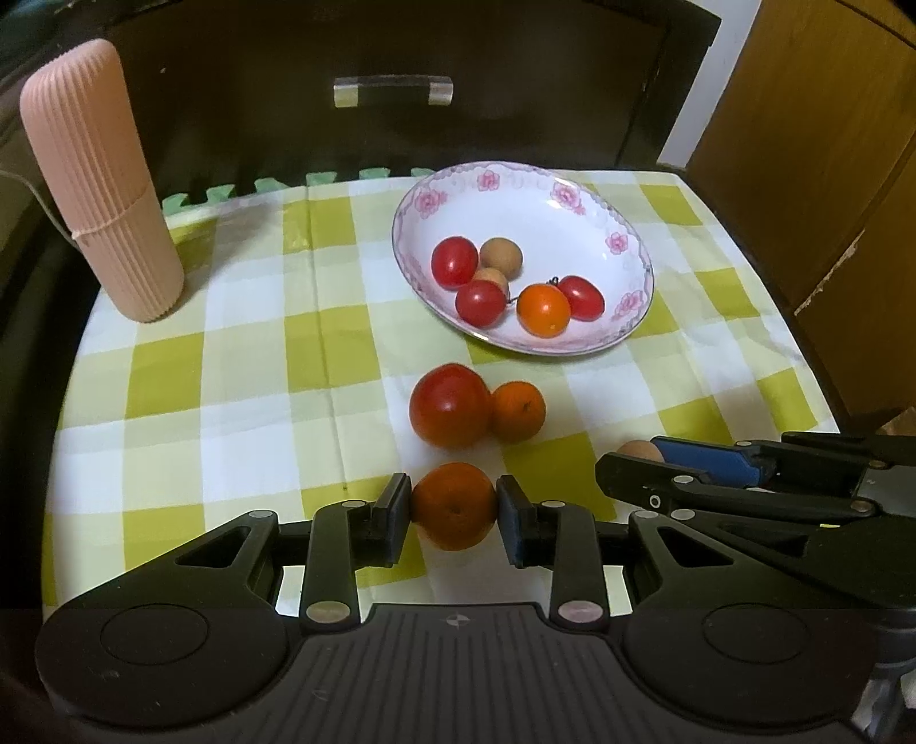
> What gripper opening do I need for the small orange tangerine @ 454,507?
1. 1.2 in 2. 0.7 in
1
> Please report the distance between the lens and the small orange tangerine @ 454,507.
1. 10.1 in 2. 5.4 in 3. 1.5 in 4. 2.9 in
2
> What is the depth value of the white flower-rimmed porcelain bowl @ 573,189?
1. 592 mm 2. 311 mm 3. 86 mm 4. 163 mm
2
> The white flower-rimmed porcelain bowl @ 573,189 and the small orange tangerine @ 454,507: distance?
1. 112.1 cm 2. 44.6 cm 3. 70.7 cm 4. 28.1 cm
4
